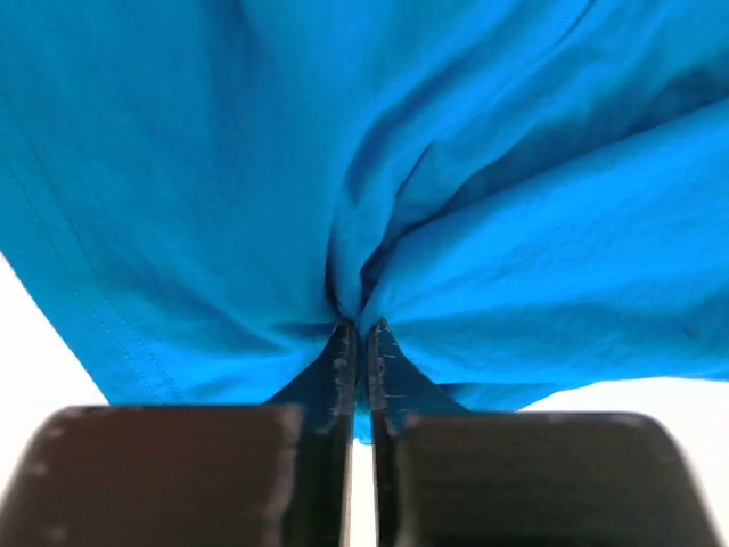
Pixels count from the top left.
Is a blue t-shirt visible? Yes
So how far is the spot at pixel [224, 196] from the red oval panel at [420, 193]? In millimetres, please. Not in this picture
